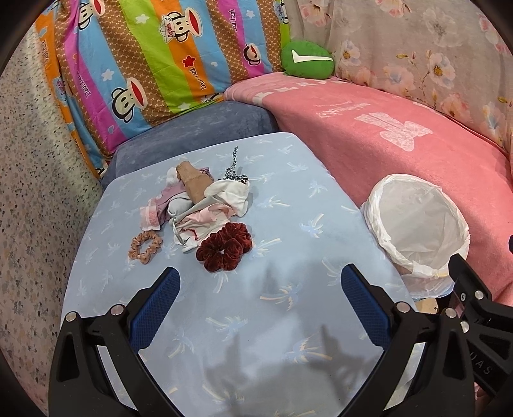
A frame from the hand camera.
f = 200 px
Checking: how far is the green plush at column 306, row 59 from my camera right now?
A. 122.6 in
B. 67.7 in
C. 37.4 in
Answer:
C
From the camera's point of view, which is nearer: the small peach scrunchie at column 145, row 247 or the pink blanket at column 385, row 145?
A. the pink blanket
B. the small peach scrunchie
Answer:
B
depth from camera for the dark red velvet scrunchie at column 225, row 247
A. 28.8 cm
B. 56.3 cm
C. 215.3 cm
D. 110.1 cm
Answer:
A
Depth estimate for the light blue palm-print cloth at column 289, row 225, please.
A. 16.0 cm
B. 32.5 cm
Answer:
B
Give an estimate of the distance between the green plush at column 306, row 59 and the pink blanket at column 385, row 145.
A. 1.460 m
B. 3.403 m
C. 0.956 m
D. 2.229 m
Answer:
C
